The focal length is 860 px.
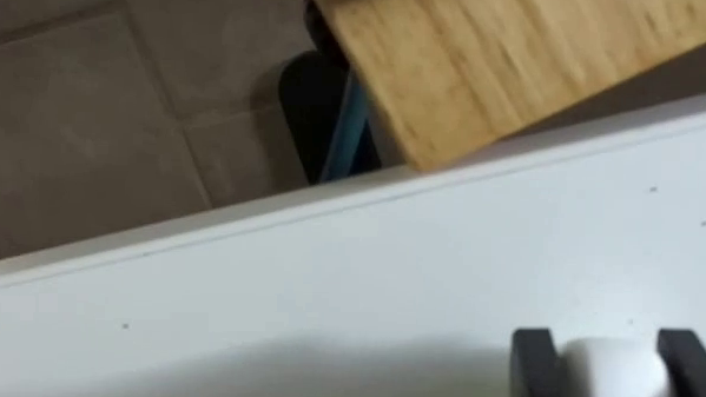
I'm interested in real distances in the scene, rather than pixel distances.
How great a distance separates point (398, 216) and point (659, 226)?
0.056 metres

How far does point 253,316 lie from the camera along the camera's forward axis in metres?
0.207

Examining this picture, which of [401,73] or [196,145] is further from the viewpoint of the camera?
[196,145]

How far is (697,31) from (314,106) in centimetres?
79.6

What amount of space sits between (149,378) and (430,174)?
91 millimetres

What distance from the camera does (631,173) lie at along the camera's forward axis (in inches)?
6.89

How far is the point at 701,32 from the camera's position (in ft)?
0.527

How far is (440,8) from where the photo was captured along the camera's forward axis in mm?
170

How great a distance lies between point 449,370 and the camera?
20.2 centimetres

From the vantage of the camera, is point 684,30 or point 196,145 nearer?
point 684,30

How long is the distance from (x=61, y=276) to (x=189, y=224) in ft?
0.110

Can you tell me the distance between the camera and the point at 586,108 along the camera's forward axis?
0.614 ft

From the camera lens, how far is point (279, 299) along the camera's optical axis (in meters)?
0.204

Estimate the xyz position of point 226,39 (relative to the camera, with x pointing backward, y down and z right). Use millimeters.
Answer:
(-980, -170, -134)

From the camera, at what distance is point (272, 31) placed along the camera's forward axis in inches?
37.98

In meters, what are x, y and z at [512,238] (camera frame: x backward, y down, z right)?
(-0.186, 0.009, 0.035)

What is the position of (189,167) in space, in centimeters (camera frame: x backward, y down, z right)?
(-104.9, -3.4, -19.0)

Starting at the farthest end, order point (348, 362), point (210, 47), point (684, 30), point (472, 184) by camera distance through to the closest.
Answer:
point (210, 47)
point (348, 362)
point (472, 184)
point (684, 30)

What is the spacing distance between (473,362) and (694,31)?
88mm

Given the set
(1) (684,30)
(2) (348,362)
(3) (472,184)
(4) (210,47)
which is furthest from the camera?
(4) (210,47)

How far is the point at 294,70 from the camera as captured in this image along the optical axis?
0.937 m

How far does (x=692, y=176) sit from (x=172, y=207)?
3.107 ft

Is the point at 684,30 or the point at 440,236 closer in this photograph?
the point at 684,30
